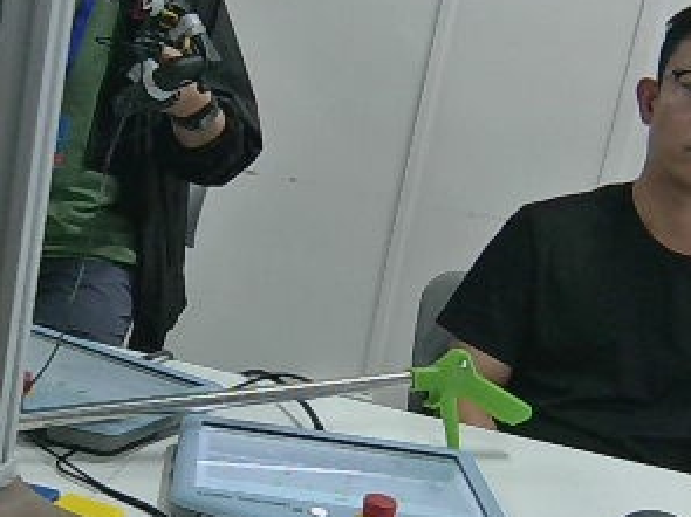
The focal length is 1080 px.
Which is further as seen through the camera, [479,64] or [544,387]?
[479,64]

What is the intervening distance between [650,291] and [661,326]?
1.97 inches

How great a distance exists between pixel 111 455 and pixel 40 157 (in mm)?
475

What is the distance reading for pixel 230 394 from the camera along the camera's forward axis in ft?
3.494

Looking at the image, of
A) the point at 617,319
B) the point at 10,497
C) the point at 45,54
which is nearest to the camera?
the point at 45,54

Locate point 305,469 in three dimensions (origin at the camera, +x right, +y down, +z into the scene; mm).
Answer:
(-37, 196, 998)

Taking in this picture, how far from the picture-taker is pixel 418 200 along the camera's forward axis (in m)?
2.518

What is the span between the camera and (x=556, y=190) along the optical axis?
248.6 cm

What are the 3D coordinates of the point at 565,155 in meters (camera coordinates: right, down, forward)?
(0.487, -0.228, 2.473)

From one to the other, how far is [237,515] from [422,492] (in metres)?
0.203

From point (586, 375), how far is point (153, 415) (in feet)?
2.314

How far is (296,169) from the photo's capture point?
2541 mm

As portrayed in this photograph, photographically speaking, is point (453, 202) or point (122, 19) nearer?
point (122, 19)

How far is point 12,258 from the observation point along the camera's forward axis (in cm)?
60.2

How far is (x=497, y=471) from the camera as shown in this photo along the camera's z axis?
1177 millimetres

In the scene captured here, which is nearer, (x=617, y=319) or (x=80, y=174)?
(x=617, y=319)

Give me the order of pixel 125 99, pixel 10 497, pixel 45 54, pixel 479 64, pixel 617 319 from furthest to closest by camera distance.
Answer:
1. pixel 479 64
2. pixel 125 99
3. pixel 617 319
4. pixel 10 497
5. pixel 45 54

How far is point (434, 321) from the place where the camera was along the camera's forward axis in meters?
1.634

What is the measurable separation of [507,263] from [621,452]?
0.997 feet

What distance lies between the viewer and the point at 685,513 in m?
1.154

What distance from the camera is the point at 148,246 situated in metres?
1.713

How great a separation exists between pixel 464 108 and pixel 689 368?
1117 millimetres

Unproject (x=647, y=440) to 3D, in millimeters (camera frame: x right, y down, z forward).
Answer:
(413, 251, 1508)
